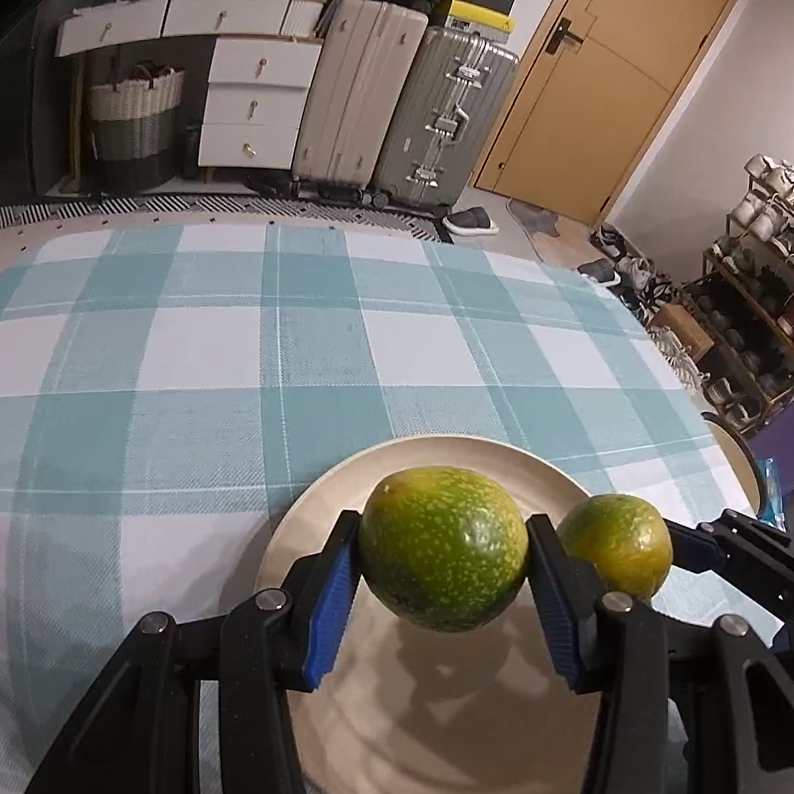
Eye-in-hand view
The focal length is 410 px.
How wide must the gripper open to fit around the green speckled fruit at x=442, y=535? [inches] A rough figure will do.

around 2 inches

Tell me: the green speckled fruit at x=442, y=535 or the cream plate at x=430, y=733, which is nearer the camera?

the green speckled fruit

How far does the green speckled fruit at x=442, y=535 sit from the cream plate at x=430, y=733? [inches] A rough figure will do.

around 5 inches

